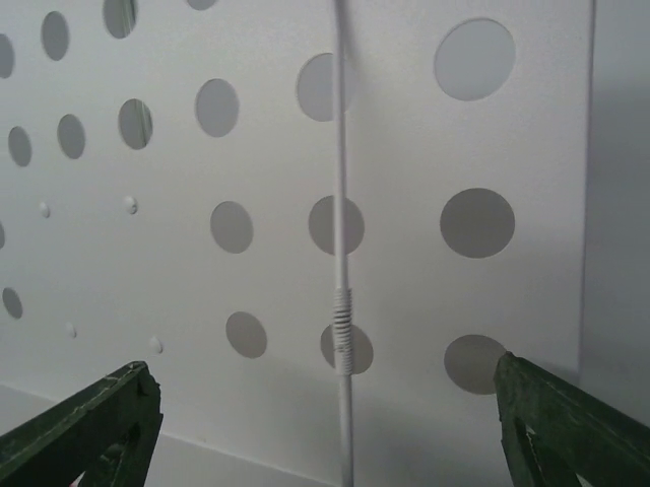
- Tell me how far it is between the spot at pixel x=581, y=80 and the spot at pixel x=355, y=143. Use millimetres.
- 57 millimetres
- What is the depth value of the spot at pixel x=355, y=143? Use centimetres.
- 11.7 centimetres
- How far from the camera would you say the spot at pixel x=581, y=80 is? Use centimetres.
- 9.1 centimetres
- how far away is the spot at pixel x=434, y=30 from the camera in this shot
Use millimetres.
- 106 millimetres
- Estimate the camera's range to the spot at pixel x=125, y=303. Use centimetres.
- 18.3 centimetres
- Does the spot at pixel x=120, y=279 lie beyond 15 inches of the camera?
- No
